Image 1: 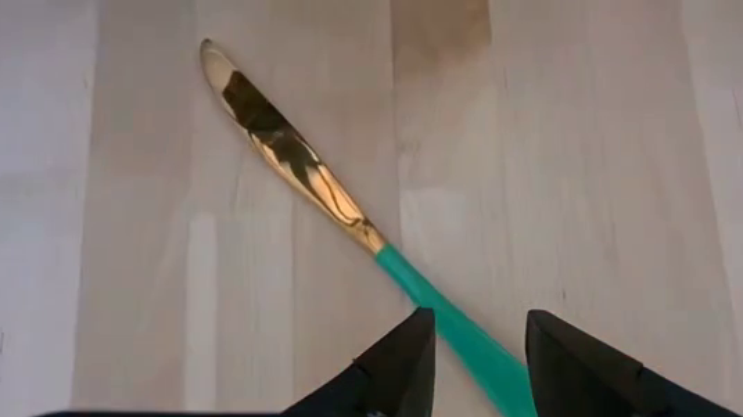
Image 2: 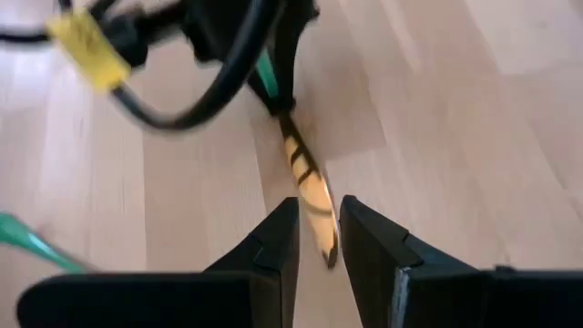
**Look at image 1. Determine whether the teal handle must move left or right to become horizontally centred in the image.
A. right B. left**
B

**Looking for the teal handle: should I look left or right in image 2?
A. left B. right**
A

